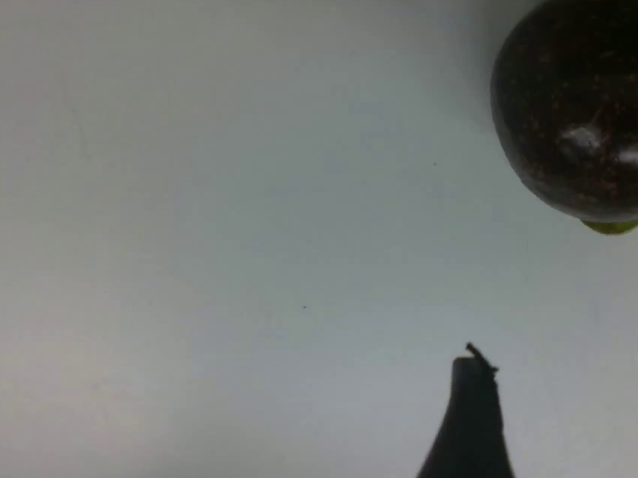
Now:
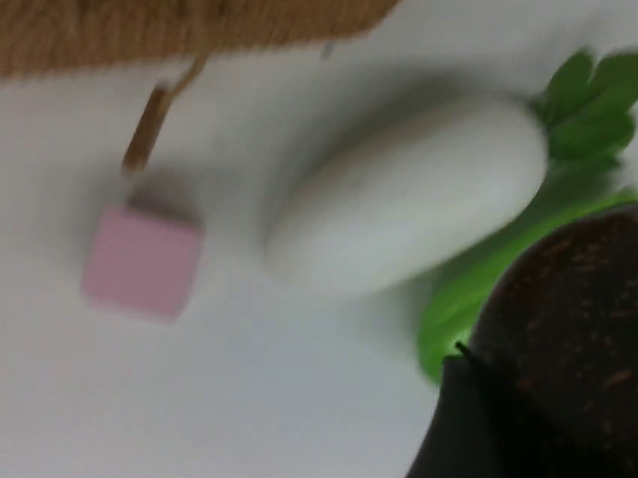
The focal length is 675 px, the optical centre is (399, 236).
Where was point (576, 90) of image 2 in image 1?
out of view
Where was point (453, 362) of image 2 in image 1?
on the gripper
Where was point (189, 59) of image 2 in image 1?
out of view
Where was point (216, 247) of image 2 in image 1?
out of view
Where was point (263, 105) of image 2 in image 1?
out of view
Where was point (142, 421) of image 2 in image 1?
[354, 81]
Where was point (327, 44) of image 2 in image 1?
out of view
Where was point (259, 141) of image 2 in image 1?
out of view
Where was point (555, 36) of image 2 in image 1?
out of view
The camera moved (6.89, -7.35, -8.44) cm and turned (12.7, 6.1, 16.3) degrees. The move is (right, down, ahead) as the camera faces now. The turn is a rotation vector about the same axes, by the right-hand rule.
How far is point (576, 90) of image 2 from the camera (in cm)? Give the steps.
Match in image 1: out of view, so can't triangulate
Depth ~ 30.1 cm
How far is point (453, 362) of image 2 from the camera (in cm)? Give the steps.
Match in image 1: it moves with the camera, so can't triangulate
Depth ~ 10.9 cm
